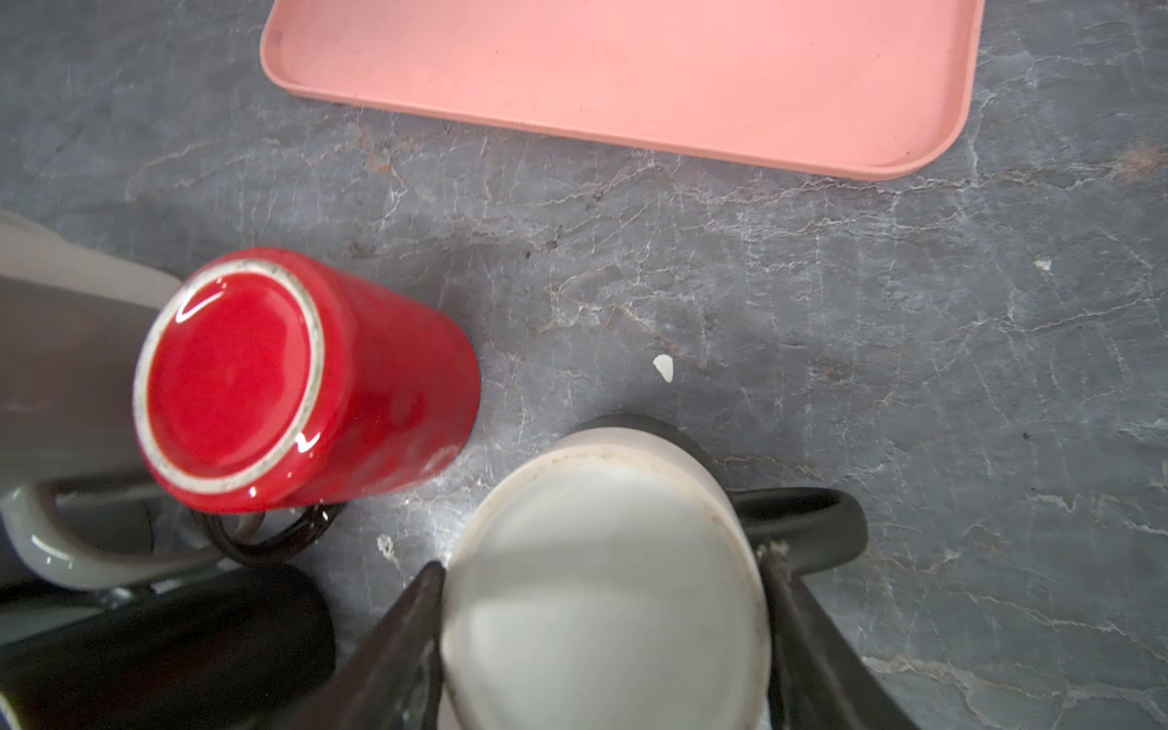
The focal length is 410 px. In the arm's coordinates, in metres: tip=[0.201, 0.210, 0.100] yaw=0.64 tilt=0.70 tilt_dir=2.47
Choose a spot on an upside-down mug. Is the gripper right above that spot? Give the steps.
Upside-down mug: pixel (606, 601)
Spot straight below the gripper: (595, 586)
Gap right in the image ≈ 0.005 m
Gap up in the image ≈ 0.002 m
Image right, in the arm's axes = (cos(yaw), sin(yaw)) = (cos(0.64), sin(0.64)) = (0.802, 0.597)
Image up, in the arm's axes = (-sin(yaw), cos(yaw)) = (-0.597, 0.802)
Move = gap right · image right + gap up · image up = 0.005 · (0.802, 0.597) + 0.002 · (-0.597, 0.802) = (0.003, 0.005) m
New position = tip + move = (0.201, 0.210) + (0.003, 0.005) = (0.204, 0.215) m
Length of the move = √(0.003² + 0.005²) = 0.006 m
Lined up (within 0.02 m)? 0.006 < 0.02, so yes
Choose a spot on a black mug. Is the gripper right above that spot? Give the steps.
Black mug: pixel (159, 644)
Spot straight below the gripper: (595, 586)
Gap right in the image ≈ -0.164 m
Gap up in the image ≈ -0.035 m
Image right, in the arm's axes = (cos(yaw), sin(yaw)) = (cos(0.64), sin(0.64)) = (0.802, 0.597)
Image up, in the arm's axes = (-sin(yaw), cos(yaw)) = (-0.597, 0.802)
Move = gap right · image right + gap up · image up = -0.164 · (0.802, 0.597) + (-0.035) · (-0.597, 0.802) = (-0.111, -0.126) m
New position = tip + move = (0.201, 0.210) + (-0.111, -0.126) = (0.090, 0.084) m
Length of the move = √((-0.111)² + (-0.126)²) = 0.168 m
Lined up (within 0.02 m)? 0.168 ≥ 0.02, so no
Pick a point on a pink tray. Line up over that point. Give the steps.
Pink tray: pixel (631, 63)
Spot straight below the gripper: (595, 586)
Gap right in the image ≈ 0.002 m
Gap up in the image ≈ 0.214 m
Image right, in the arm's axes = (cos(yaw), sin(yaw)) = (cos(0.64), sin(0.64)) = (0.802, 0.597)
Image up, in the arm's axes = (-sin(yaw), cos(yaw)) = (-0.597, 0.802)
Move = gap right · image right + gap up · image up = 0.002 · (0.802, 0.597) + 0.214 · (-0.597, 0.802) = (-0.126, 0.173) m
New position = tip + move = (0.201, 0.210) + (-0.126, 0.173) = (0.075, 0.383) m
Length of the move = √((-0.126)² + 0.173²) = 0.214 m
Lined up before moving (within 0.02 m)? 0.214 ≥ 0.02, so no
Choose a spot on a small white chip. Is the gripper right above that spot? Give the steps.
Small white chip: pixel (663, 367)
Spot straight below the gripper: (595, 586)
Gap right in the image ≈ 0.014 m
Gap up in the image ≈ 0.062 m
Image right, in the arm's axes = (cos(yaw), sin(yaw)) = (cos(0.64), sin(0.64)) = (0.802, 0.597)
Image up, in the arm's axes = (-sin(yaw), cos(yaw)) = (-0.597, 0.802)
Move = gap right · image right + gap up · image up = 0.014 · (0.802, 0.597) + 0.062 · (-0.597, 0.802) = (-0.026, 0.058) m
New position = tip + move = (0.201, 0.210) + (-0.026, 0.058) = (0.175, 0.268) m
Length of the move = √((-0.026)² + 0.058²) = 0.064 m
Lined up (within 0.02 m)? 0.064 ≥ 0.02, so no
